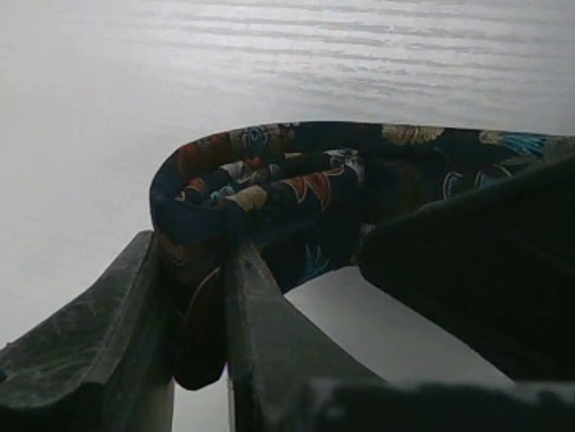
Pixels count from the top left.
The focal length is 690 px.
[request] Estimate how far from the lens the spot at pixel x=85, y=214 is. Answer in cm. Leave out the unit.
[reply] 23.9
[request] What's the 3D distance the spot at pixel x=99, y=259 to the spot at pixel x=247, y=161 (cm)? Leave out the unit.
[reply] 9.2
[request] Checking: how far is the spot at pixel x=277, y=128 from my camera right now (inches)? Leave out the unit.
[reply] 7.1
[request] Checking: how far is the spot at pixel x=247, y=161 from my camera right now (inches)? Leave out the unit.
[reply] 6.8
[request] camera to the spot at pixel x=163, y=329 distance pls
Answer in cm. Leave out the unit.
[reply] 11.6
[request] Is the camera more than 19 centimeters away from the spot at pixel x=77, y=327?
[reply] No
